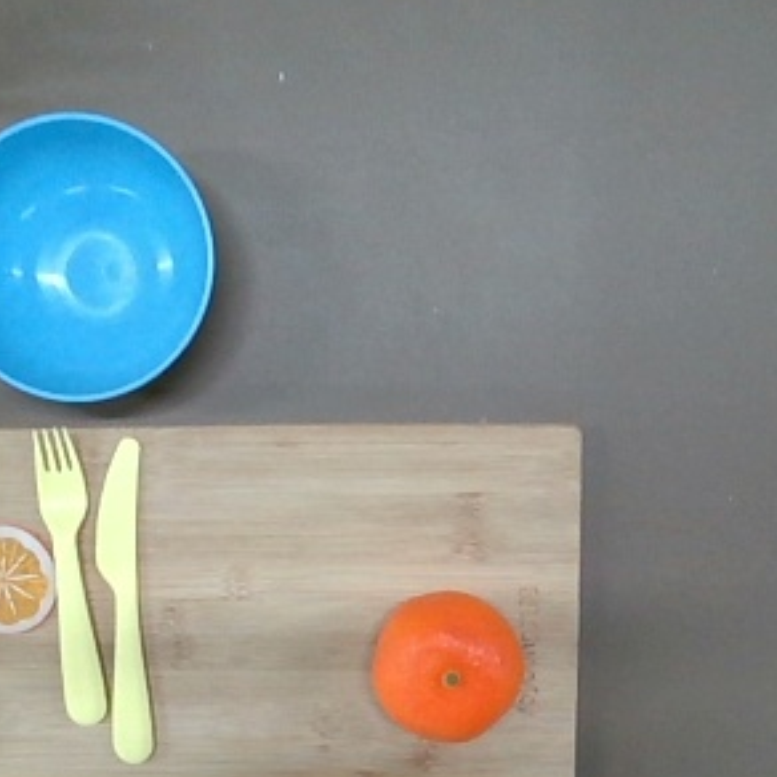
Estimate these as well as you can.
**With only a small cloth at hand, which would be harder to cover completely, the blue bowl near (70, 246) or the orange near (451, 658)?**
The blue bowl

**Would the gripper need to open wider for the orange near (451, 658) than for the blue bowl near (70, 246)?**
No

